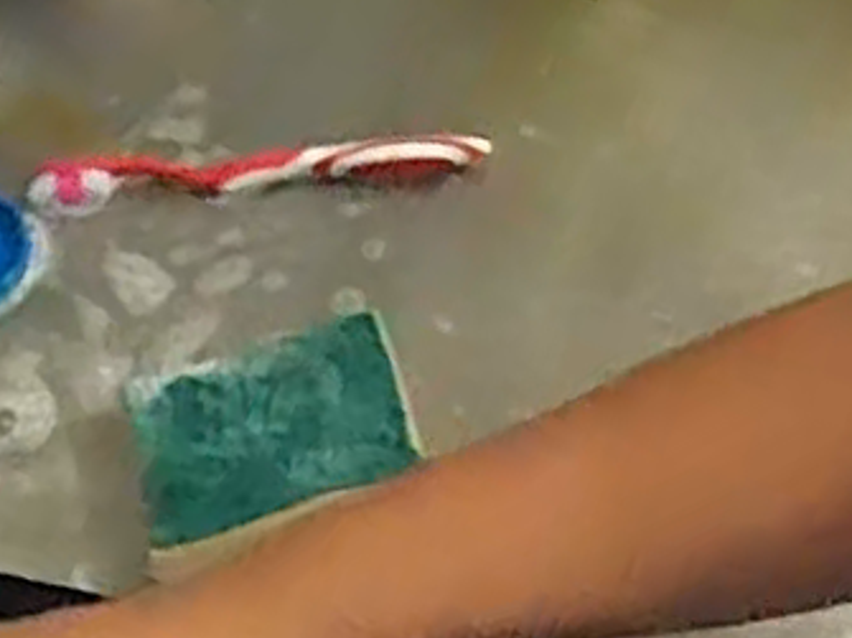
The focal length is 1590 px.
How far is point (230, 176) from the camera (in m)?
0.638
